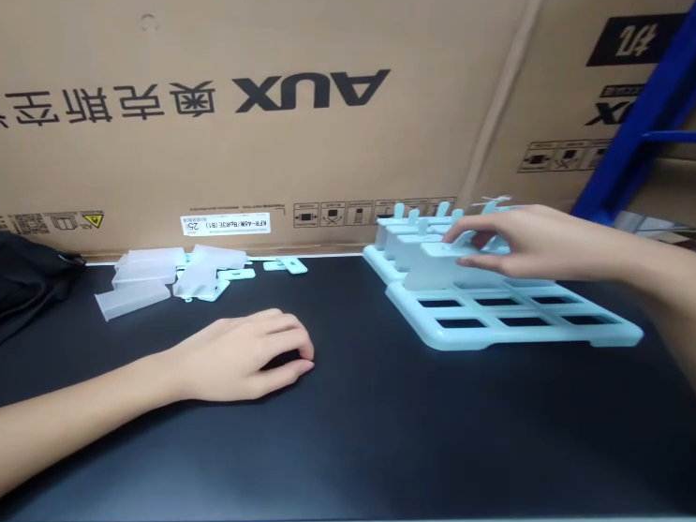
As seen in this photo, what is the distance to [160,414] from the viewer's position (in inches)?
8.58

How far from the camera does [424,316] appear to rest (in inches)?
14.76

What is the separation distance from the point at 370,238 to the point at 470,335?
0.839 feet

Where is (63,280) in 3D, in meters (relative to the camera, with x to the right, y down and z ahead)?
(-0.409, 0.046, 0.339)

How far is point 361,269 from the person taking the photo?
501mm

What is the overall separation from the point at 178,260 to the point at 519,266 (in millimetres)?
406

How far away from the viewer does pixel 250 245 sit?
1.561 feet

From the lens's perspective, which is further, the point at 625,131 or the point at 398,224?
the point at 625,131

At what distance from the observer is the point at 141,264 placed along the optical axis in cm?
38.4

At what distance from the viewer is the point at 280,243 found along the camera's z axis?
491 mm

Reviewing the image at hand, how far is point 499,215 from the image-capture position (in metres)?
0.304

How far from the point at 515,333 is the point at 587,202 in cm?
36.6

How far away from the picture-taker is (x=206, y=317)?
1.159 ft

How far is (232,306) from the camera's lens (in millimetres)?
375

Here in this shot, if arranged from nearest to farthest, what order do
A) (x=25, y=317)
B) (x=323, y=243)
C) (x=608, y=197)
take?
1. (x=25, y=317)
2. (x=323, y=243)
3. (x=608, y=197)

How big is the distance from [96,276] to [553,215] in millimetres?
541

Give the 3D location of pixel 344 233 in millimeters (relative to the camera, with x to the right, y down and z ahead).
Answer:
(-8, -60, 513)

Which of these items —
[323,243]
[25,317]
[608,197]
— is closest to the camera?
[25,317]

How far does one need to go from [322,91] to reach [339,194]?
187 millimetres

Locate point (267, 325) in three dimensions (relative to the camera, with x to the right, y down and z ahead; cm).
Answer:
(-7.4, 7.9, 27.6)

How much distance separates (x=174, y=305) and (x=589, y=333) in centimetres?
44.3

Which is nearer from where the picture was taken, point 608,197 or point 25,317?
point 25,317
